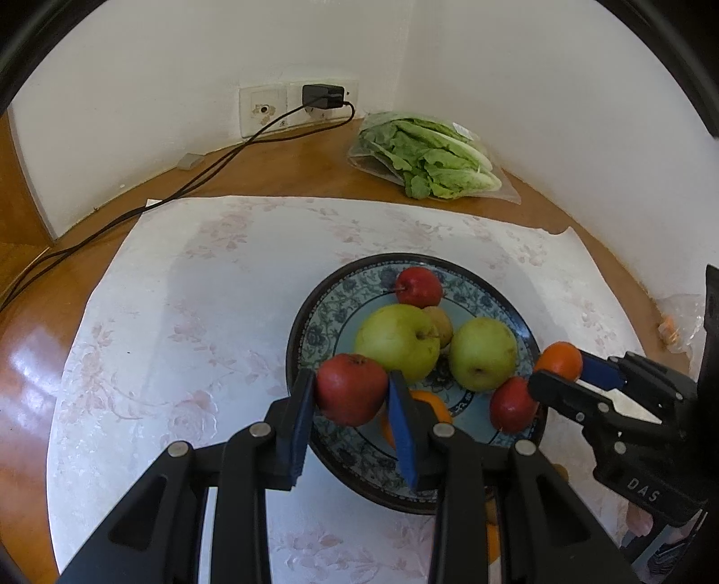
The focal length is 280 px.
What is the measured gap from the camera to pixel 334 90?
0.340m

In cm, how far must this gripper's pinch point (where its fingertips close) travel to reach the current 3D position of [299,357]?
3.1

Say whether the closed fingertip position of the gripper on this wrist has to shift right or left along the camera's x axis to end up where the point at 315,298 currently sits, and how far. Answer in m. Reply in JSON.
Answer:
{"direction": "left", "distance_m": 0.020}

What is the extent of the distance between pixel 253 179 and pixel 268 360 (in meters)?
0.238

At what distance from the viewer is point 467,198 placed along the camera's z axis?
332mm

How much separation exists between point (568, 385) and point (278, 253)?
0.720 ft

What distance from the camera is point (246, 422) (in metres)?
0.134

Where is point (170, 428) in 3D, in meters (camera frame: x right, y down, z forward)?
(-0.101, 0.069, 0.121)

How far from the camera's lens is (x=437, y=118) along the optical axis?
342 mm

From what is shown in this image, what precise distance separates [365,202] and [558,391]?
0.825ft

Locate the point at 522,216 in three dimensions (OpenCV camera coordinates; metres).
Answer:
(0.265, -0.138, 0.342)

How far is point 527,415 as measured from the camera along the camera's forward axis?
0.414ft

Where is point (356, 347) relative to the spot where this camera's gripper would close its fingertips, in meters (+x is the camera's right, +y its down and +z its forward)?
(0.004, -0.015, 0.008)

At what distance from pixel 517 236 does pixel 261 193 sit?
0.310 meters

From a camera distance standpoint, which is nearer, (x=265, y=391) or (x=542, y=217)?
(x=265, y=391)

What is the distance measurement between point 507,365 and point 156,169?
45.6 cm

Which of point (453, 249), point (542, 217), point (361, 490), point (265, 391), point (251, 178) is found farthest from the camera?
point (542, 217)

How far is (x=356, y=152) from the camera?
28.5cm

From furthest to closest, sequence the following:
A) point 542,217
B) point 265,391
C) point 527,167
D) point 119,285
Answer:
point 527,167, point 542,217, point 119,285, point 265,391

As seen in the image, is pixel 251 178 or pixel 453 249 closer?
pixel 453 249

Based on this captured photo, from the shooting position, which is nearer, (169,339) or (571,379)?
(571,379)

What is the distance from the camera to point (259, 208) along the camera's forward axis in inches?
9.93

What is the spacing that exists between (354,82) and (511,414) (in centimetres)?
60.5

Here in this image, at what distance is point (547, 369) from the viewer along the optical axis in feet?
0.401

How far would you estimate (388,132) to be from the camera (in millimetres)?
292

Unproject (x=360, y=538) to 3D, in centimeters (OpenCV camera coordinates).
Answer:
(0.6, 11.8, 10.4)

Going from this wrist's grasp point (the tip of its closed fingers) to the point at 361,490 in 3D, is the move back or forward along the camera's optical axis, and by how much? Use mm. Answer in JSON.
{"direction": "back", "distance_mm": 25}
